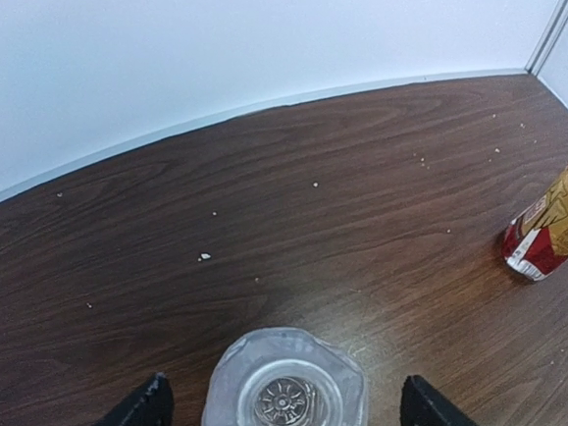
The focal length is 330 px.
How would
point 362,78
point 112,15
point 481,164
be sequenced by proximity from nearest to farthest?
point 112,15 < point 481,164 < point 362,78

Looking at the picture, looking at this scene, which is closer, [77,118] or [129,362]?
[129,362]

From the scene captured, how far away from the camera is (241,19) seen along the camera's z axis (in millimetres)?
331

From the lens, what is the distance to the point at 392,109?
43.1 cm

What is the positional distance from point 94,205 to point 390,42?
0.455 metres

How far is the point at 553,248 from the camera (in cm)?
24.3

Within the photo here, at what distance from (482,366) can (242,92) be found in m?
0.421

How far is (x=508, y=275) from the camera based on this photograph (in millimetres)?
299

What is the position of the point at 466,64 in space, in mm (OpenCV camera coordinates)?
(341, -282, 514)

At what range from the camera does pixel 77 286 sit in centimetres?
28.4

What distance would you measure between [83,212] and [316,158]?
0.907ft

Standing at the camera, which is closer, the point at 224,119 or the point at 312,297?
the point at 312,297

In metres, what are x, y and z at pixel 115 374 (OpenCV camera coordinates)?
(-0.150, 0.141, 0.242)

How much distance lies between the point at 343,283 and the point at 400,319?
6.3cm

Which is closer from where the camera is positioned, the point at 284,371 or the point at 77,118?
the point at 284,371

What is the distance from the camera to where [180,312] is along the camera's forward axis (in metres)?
0.277

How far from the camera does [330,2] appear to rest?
348 millimetres

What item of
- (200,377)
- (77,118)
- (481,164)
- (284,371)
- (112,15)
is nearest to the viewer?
(284,371)

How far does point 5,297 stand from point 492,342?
51.8cm

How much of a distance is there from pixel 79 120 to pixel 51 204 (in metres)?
0.109

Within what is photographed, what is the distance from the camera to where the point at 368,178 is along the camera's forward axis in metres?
0.362

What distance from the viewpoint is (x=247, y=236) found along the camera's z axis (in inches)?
12.60

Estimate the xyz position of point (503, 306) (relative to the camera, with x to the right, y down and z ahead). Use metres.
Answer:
(0.227, 0.095, 0.280)
